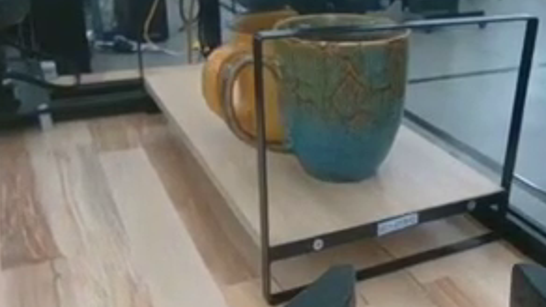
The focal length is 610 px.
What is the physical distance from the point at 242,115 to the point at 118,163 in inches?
7.00

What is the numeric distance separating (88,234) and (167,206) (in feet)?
0.226

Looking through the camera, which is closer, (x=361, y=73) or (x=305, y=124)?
(x=361, y=73)

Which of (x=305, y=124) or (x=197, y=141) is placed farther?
(x=197, y=141)

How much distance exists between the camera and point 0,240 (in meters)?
0.505

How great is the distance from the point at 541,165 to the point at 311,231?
2.547m

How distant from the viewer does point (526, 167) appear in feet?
8.648

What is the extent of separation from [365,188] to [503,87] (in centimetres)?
345.1

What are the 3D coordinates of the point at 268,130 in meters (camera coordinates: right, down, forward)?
(-0.002, -0.018, 0.485)

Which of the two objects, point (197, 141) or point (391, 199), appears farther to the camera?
point (197, 141)

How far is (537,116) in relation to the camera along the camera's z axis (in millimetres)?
3197

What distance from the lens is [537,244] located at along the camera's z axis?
442mm

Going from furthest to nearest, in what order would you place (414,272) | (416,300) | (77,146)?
1. (77,146)
2. (414,272)
3. (416,300)

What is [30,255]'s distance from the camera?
0.483 metres

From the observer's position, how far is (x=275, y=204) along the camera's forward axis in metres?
0.447

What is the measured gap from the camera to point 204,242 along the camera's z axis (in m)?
0.490

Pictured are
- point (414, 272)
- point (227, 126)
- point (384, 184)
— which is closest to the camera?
point (414, 272)

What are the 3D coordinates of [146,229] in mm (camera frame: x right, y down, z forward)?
(-99, 62, 511)

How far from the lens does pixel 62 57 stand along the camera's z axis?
107.2 centimetres

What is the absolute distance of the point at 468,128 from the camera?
301.9 centimetres

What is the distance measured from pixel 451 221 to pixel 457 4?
496.5 cm

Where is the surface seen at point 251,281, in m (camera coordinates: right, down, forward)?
(-0.014, 0.092, 0.439)

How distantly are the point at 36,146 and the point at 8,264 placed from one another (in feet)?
0.732
